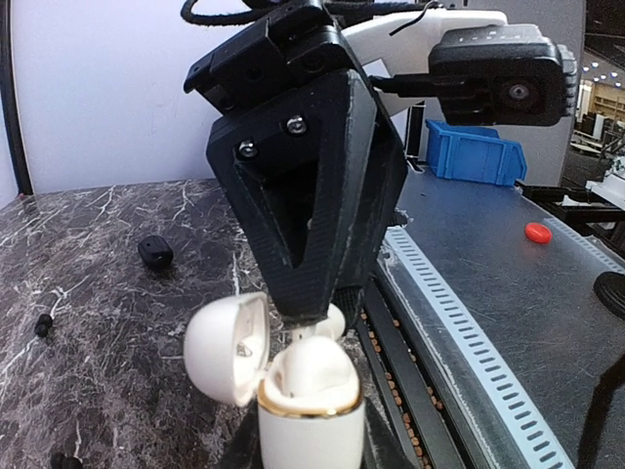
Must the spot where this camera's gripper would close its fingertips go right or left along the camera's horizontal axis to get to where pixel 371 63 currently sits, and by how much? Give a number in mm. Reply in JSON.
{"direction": "right", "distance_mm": 24}

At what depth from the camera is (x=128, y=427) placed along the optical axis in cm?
19.9

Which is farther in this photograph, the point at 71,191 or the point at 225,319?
the point at 71,191

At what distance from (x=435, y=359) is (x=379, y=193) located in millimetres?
213

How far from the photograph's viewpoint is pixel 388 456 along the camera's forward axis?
0.063 metres

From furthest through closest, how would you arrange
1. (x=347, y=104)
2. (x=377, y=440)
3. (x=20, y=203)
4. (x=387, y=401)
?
(x=20, y=203), (x=387, y=401), (x=347, y=104), (x=377, y=440)

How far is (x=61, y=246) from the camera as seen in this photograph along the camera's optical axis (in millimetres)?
423

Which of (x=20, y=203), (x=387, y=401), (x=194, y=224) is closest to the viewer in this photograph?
(x=387, y=401)

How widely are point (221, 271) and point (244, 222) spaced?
28.8 centimetres

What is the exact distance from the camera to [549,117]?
97 mm

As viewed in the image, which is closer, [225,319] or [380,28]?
[225,319]

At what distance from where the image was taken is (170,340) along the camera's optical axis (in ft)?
0.935

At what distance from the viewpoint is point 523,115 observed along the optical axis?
0.336ft

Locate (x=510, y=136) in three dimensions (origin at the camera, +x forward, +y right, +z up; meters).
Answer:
(1.017, 0.743, 0.359)

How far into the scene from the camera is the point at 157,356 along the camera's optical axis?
26.7 cm

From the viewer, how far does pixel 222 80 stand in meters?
0.113

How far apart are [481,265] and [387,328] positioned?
7.47 inches

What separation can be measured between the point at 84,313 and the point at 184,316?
11.9 cm

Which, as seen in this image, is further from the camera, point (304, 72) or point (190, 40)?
point (190, 40)

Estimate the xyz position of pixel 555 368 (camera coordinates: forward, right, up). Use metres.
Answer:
(0.240, 0.239, -0.127)

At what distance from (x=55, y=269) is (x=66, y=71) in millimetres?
527

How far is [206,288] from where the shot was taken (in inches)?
14.10

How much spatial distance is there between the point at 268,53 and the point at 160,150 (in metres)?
0.709

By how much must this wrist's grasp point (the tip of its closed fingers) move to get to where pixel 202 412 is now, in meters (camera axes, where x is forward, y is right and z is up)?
(0.129, -0.079, -0.079)

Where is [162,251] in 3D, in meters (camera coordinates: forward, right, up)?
(0.385, -0.173, -0.019)

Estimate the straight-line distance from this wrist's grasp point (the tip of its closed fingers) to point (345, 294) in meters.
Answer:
0.039

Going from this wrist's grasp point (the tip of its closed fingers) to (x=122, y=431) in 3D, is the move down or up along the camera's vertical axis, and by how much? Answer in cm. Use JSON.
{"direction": "down", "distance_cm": 9.2}
